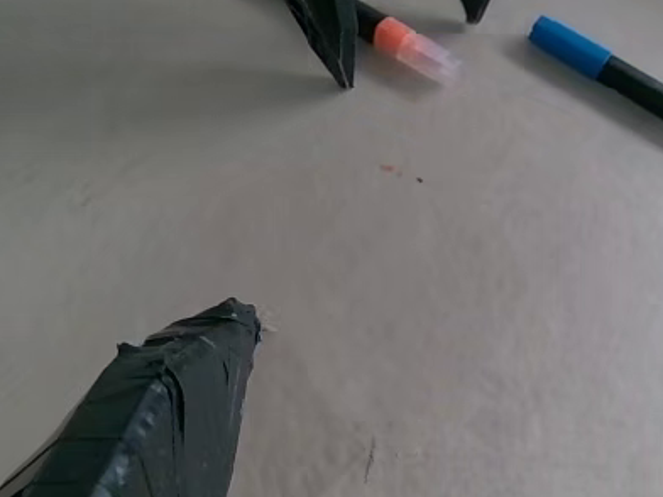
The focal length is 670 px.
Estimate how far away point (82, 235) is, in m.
0.191
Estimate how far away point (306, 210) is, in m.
0.206
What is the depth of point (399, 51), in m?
0.241
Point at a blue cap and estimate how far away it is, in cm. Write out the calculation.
Location: (548, 36)
Edges: (533, 26), (603, 66)
Size in the image = √((603 - 533)² + (66 - 26)²) = 81 px
Physical size ≈ 3.1 cm
Distance from the camera = focal length × physical size / size in the image = 670 × 3.1 / 81 = 25.6 cm
